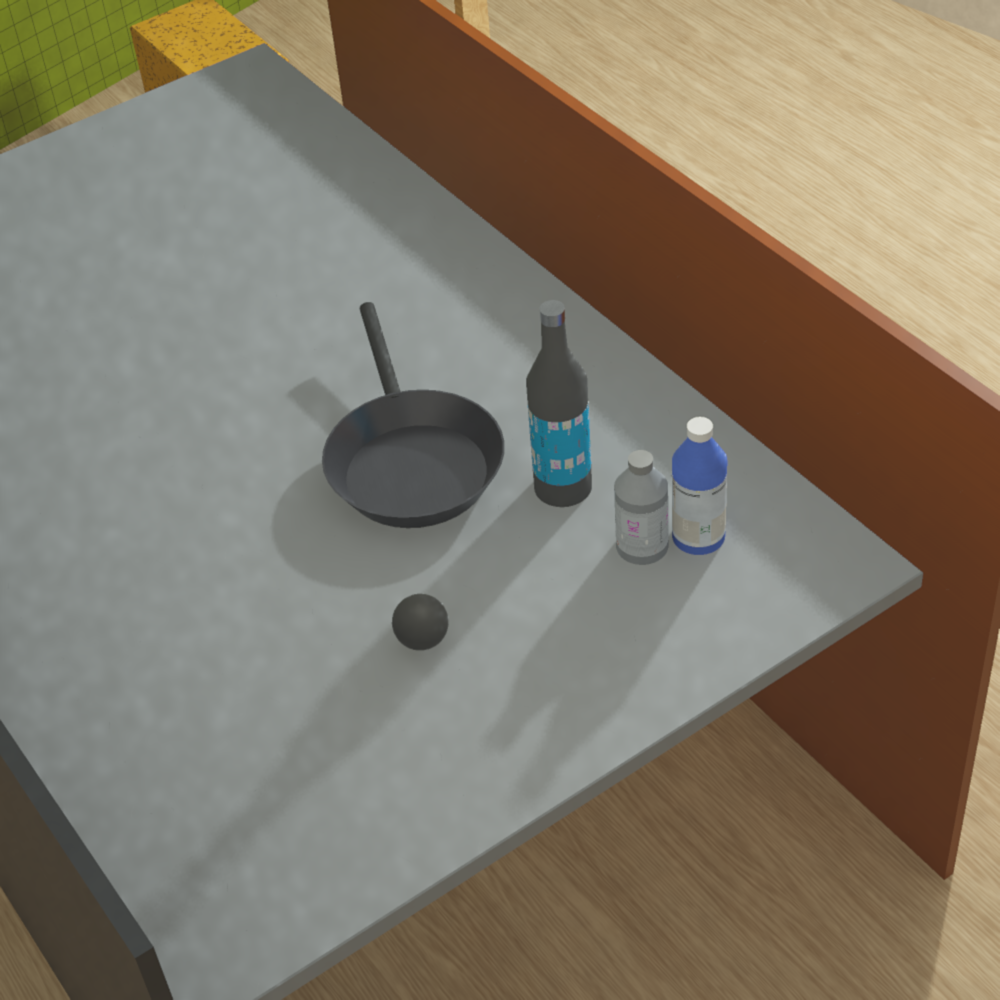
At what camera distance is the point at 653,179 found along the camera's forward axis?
104.63 inches

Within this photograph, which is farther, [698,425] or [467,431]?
[467,431]

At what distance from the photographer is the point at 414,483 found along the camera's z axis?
2452 mm

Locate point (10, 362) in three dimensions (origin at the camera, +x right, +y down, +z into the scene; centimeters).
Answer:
(-70.5, -19.8, 268.7)

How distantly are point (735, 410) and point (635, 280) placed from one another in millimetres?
256

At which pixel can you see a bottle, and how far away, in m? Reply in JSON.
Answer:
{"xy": [699, 491], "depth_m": 2.253}

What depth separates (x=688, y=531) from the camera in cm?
230.8

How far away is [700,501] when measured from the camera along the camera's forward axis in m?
2.265

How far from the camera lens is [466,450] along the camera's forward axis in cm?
248.9

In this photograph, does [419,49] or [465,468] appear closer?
[465,468]

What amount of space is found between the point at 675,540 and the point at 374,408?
45.9cm

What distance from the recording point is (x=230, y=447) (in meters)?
2.530

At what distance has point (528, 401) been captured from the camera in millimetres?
2312

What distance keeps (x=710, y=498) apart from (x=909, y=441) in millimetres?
333

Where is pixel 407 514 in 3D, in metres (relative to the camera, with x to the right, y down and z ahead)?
(-0.120, 0.019, 2.412)

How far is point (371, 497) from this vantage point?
8.001ft

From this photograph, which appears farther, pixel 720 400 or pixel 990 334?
pixel 990 334

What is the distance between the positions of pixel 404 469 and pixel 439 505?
0.085 meters
